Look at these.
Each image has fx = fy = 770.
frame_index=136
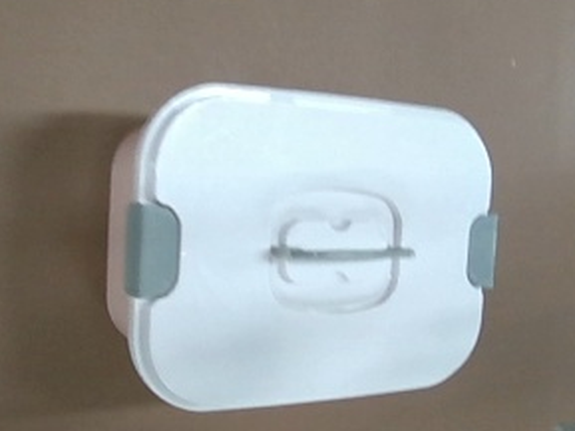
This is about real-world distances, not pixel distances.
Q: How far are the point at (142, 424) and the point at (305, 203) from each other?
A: About 27.3 cm.
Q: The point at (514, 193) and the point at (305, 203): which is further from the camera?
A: The point at (514, 193).
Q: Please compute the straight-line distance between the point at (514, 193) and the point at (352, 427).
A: About 33.6 cm.
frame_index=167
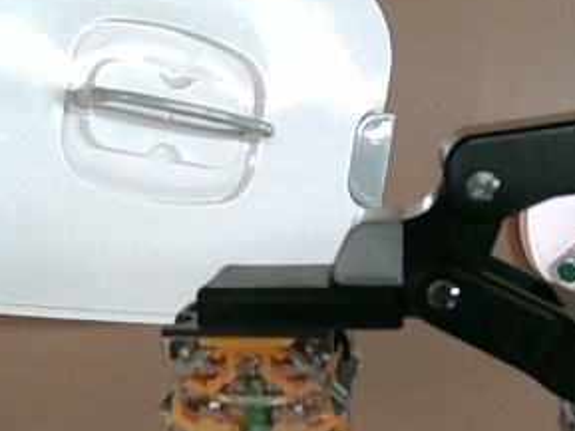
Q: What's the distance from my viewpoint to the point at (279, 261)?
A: About 49.2 cm.
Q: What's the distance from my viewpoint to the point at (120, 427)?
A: About 60.8 cm.
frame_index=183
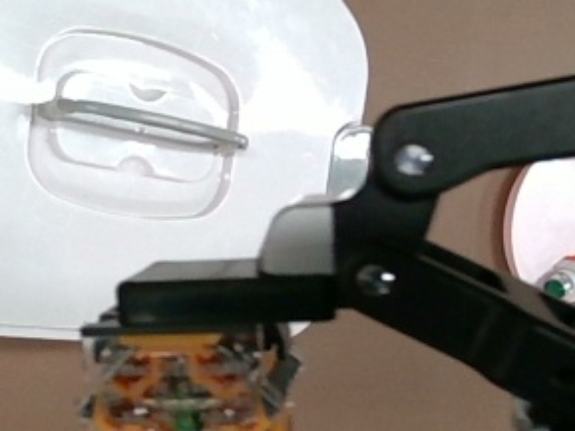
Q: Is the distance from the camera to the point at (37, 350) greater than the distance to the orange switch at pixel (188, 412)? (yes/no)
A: Yes.
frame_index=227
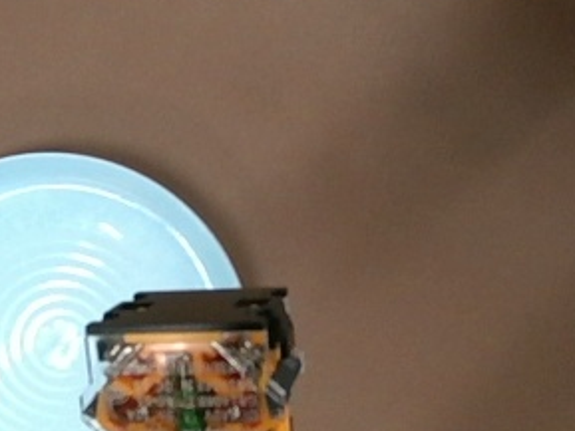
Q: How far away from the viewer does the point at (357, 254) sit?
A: About 37.9 cm.
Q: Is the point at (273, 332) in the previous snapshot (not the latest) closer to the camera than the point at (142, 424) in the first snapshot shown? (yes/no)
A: Yes.
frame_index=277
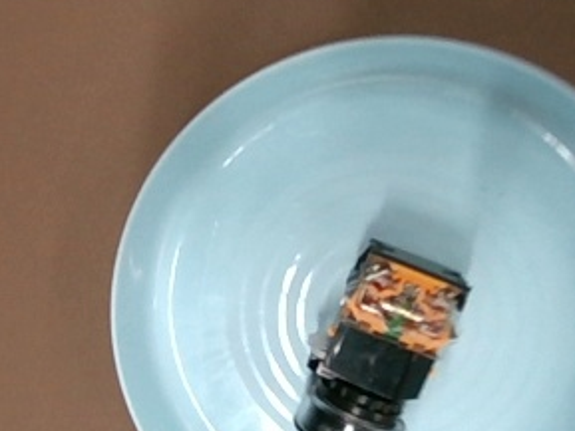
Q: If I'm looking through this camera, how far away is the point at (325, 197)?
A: About 26.0 cm.
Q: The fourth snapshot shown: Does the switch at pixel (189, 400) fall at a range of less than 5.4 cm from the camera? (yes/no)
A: No.
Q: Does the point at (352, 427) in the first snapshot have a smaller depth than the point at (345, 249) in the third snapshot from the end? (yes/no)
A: No.
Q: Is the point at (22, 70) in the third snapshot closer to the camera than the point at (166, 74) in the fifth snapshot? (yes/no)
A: No.
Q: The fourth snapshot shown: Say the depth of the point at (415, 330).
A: About 38.3 cm.
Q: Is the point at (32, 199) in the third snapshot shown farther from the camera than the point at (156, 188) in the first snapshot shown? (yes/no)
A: No.
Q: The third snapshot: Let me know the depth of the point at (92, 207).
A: About 41.4 cm.
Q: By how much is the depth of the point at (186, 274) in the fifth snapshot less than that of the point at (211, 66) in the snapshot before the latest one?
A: 10.3 cm.
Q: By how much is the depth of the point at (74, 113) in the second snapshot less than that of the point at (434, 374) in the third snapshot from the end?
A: 41.0 cm.
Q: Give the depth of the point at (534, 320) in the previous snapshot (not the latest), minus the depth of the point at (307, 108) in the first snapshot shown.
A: -19.5 cm.
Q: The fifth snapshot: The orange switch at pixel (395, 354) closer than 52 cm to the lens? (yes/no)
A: Yes.
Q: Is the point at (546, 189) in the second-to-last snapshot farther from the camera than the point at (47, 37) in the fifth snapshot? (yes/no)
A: Yes.
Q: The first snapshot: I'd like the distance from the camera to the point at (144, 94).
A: About 68.0 cm.
